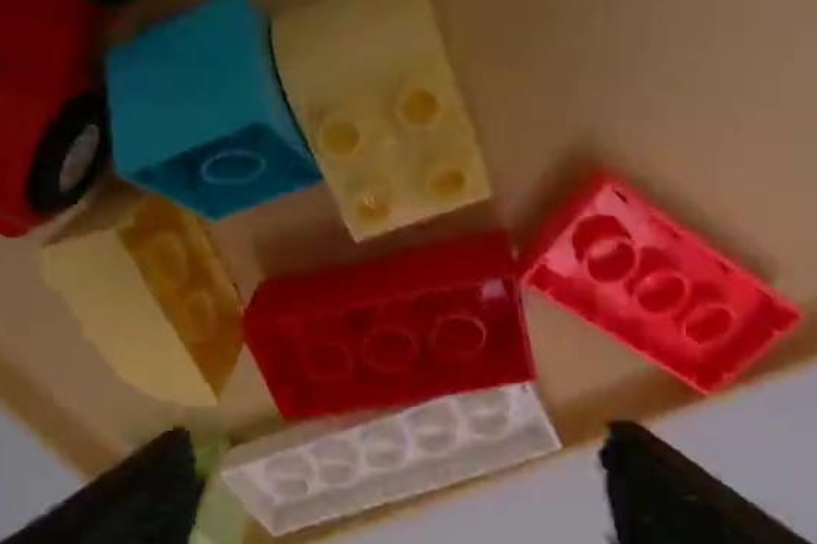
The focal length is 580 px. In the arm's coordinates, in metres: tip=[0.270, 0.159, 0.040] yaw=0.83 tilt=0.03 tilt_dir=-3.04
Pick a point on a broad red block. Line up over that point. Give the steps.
Broad red block: pixel (422, 322)
Spot straight below the gripper: (407, 317)
Error right in the picture: about 0.004 m
Error up in the picture: about -0.001 m
Picture right, in the arm's axes = (cos(yaw), sin(yaw)) = (cos(0.83), sin(0.83)) = (0.675, 0.738)
Picture up, in the arm's axes = (-sin(yaw), cos(yaw)) = (-0.738, 0.675)
Move = error right * picture right + error up * picture up = 0.004 * (0.675, 0.738) + (-0.001) * (-0.738, 0.675) = (0.003, 0.002) m
Target = tip + move = (0.270, 0.159) + (0.003, 0.002) = (0.273, 0.161) m
Length of the move = sqrt(0.003^2 + 0.002^2) = 0.004 m
Lined up already (within 0.02 m)? 0.004 < 0.02, so yes
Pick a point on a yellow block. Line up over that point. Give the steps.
Yellow block: pixel (134, 266)
Spot straight below the gripper: (407, 317)
Error right in the picture: about -0.055 m
Error up in the picture: about 0.019 m
Picture right, in the arm's axes = (cos(yaw), sin(yaw)) = (cos(0.83), sin(0.83)) = (0.675, 0.738)
Picture up, in the arm's axes = (-sin(yaw), cos(yaw)) = (-0.738, 0.675)
Move = error right * picture right + error up * picture up = -0.055 * (0.675, 0.738) + 0.019 * (-0.738, 0.675) = (-0.051, -0.028) m
Target = tip + move = (0.270, 0.159) + (-0.051, -0.028) = (0.219, 0.131) m
Length of the move = sqrt((-0.051)^2 + (-0.028)^2) = 0.058 m
Lined up already (within 0.02 m)? 0.058 >= 0.02, so no
